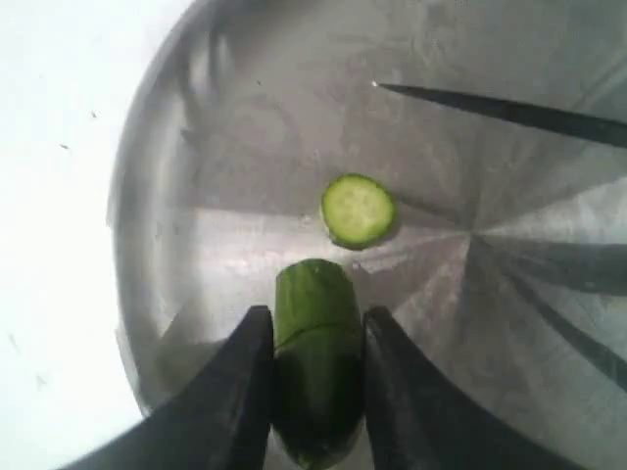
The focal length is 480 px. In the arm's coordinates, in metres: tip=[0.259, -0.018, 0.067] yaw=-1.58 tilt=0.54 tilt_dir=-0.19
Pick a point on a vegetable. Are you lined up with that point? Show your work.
Vegetable: at (316, 343)
Spot straight below the gripper: (318, 341)
Error right in the picture ≈ -0.002 m
Error up in the picture ≈ 0.001 m
Picture right, in the arm's axes = (cos(yaw), sin(yaw)) = (cos(-1.58), sin(-1.58)) = (-0.009, -1.000)
Picture up, in the arm's axes = (-sin(yaw), cos(yaw)) = (1.000, -0.009)
Move = error right × picture right + error up × picture up = -0.002 × (-0.009, -1.000) + 0.001 × (1.000, -0.009) = (0.001, 0.002) m
Target = tip + move = (0.259, -0.018) + (0.001, 0.002) = (0.260, -0.016) m
Distance to move = √(0.001² + 0.002²) = 0.002 m
Lined up (within 0.02 m)? 0.002 < 0.02, so yes
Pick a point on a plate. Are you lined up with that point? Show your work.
Plate: at (196, 147)
Spot straight below the gripper: (318, 341)
Error right in the picture ≈ -0.039 m
Error up in the picture ≈ 0.067 m
Picture right, in the arm's axes = (cos(yaw), sin(yaw)) = (cos(-1.58), sin(-1.58)) = (-0.009, -1.000)
Picture up, in the arm's axes = (-sin(yaw), cos(yaw)) = (1.000, -0.009)
Move = error right × picture right + error up × picture up = -0.039 × (-0.009, -1.000) + 0.067 × (1.000, -0.009) = (0.067, 0.038) m
Target = tip + move = (0.259, -0.018) + (0.067, 0.038) = (0.326, 0.020) m
Distance to move = √(0.067² + 0.038²) = 0.077 m
Lined up (within 0.02 m)? 0.077 ≥ 0.02, so no
